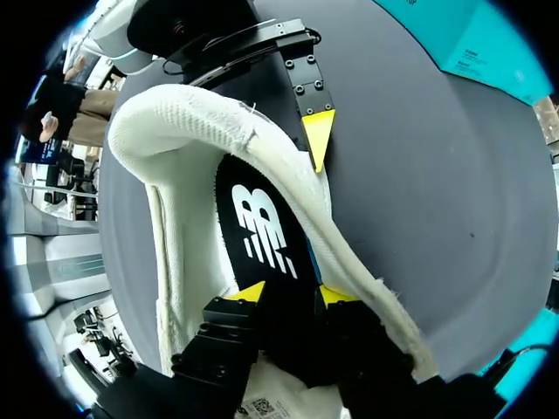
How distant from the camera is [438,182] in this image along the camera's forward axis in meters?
0.112

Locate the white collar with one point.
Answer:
(174, 113)

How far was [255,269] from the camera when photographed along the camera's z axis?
0.108 meters

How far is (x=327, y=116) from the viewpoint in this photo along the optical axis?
0.305ft

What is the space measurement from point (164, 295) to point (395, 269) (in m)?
0.150

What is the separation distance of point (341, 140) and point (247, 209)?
0.288 ft

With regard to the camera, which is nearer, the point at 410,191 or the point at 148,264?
the point at 410,191

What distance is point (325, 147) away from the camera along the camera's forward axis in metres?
0.101

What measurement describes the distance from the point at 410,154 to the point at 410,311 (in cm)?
12.9

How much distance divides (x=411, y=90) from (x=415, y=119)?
34 mm

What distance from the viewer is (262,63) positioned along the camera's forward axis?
0.146m

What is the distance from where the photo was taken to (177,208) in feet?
0.248

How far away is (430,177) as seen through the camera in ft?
0.373

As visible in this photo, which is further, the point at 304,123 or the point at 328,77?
the point at 328,77

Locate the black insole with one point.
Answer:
(261, 232)

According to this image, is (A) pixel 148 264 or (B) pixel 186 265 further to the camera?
(A) pixel 148 264

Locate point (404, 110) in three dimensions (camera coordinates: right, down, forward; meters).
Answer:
(0.095, -0.089, 0.117)

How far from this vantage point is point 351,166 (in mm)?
128

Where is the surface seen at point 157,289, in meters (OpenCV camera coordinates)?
(-0.179, 0.099, 0.179)
